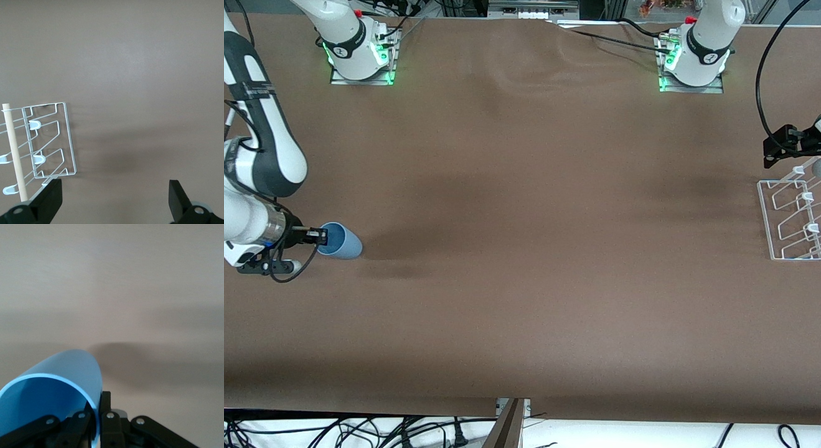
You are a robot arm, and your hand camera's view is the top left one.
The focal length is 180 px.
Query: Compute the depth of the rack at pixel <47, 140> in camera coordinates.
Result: 0.582 m
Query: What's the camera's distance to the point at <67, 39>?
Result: 0.538 m
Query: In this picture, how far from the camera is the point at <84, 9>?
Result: 0.523 m
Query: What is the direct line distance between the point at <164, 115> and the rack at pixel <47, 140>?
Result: 0.369 m
